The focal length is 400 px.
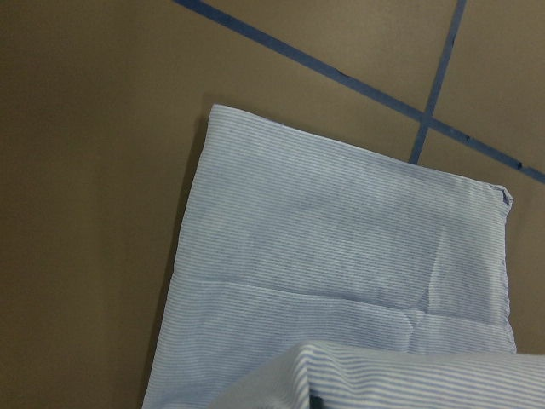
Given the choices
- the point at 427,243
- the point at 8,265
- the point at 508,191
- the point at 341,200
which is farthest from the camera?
the point at 508,191

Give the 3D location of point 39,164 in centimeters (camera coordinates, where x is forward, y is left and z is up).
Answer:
(28.5, 16.8, 3.0)

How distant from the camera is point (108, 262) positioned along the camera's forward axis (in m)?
0.30

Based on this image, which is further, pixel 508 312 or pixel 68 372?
pixel 508 312

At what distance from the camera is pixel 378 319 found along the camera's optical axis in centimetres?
35.8

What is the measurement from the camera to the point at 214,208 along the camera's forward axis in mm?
311

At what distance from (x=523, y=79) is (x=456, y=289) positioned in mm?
230

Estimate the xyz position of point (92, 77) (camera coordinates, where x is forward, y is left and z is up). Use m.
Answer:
(0.292, 0.133, 0.096)

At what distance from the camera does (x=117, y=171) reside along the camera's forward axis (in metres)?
0.30

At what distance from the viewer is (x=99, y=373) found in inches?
12.05

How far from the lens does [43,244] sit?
0.950 feet

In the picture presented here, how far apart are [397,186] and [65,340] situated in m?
0.30

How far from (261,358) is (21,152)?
0.24 metres

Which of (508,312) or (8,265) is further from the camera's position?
(508,312)

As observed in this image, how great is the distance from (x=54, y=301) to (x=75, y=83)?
16.1cm

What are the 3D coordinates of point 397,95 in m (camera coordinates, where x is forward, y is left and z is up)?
(0.369, -0.116, 0.103)

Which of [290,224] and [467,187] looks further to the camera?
[467,187]

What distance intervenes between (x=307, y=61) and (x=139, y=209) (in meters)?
0.19

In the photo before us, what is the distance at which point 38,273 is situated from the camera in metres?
0.29

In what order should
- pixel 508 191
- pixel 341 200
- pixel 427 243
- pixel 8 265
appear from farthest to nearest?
pixel 508 191, pixel 427 243, pixel 341 200, pixel 8 265

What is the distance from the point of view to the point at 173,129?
0.31 meters

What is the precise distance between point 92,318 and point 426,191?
1.008ft

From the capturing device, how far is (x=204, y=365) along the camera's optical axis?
31.4cm
